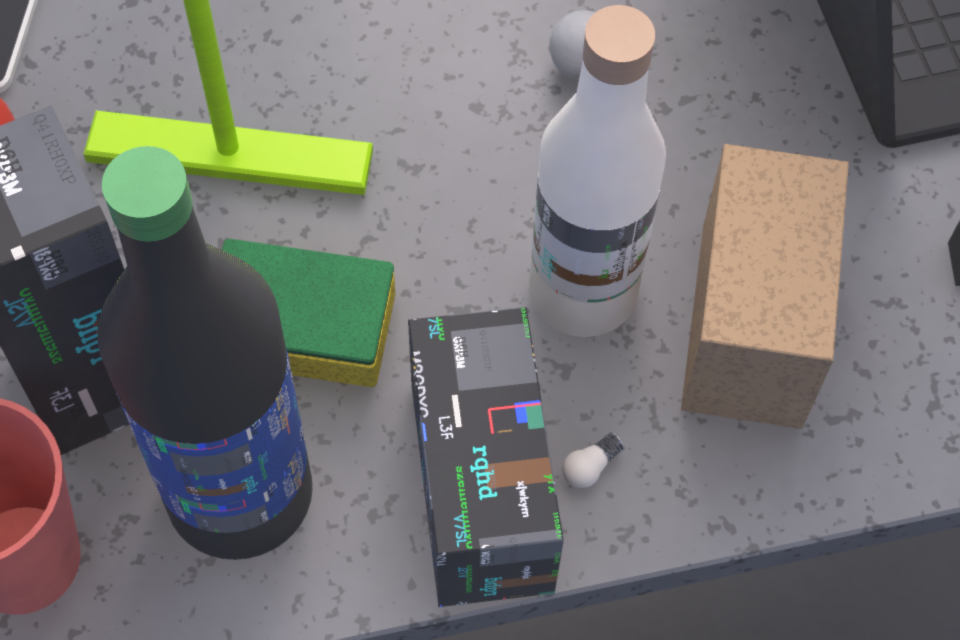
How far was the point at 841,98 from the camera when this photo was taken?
99.2 centimetres

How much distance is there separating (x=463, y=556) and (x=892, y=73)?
0.350m

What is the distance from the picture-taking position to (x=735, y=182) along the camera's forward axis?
0.865 m

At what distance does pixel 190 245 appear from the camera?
24.94 inches

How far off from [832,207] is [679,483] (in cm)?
16.2

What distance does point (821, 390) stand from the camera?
906 millimetres

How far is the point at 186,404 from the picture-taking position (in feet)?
2.267

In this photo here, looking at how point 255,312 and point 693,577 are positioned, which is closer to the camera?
point 255,312

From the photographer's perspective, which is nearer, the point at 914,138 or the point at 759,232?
the point at 759,232

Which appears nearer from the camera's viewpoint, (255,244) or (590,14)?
(255,244)

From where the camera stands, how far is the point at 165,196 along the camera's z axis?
1.984 feet

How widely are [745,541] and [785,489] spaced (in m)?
0.036

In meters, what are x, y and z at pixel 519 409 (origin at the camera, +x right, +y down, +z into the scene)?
(0.019, 0.043, 0.811)

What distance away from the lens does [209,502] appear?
2.581ft

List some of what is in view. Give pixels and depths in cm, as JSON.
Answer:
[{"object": "bottle", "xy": [598, 183], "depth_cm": 78.7}, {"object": "sponge", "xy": [327, 308], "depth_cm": 88.6}]

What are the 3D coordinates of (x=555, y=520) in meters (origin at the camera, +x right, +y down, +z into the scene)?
(0.035, 0.093, 0.786)

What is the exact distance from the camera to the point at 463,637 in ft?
5.567

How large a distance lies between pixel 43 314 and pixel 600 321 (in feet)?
0.972
